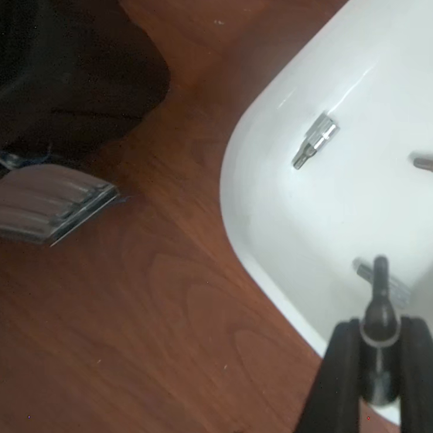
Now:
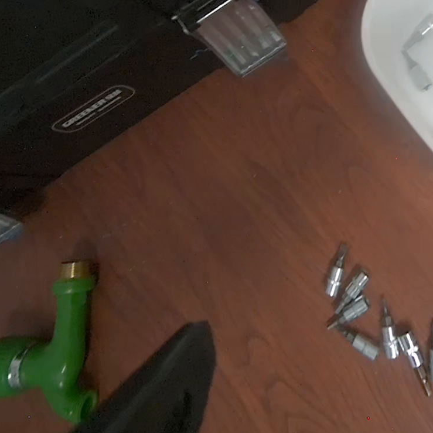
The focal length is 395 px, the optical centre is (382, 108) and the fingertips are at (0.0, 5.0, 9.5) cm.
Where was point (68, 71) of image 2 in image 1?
out of view
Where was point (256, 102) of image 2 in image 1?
[88, 255]
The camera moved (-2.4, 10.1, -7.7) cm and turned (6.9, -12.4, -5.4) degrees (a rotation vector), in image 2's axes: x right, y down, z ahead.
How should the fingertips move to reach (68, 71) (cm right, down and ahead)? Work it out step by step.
In image 1: out of view, so can't triangulate
Estimated depth ≈ 23.9 cm
Right of the camera = (x − centre x) × depth / focal length = (68 − 382) × 23.9 / 395 = -19.0 cm
Down from the camera = (y − centre y) × depth / focal length = (71 − 108) × 23.9 / 395 = -2.2 cm
Offset = (right, down, depth) − fingertips = (-19.0, -2.2, 23.9) − (0.0, 5.0, 9.5) = (-19.0, -7.2, 14.4) cm
Between the fingers? no
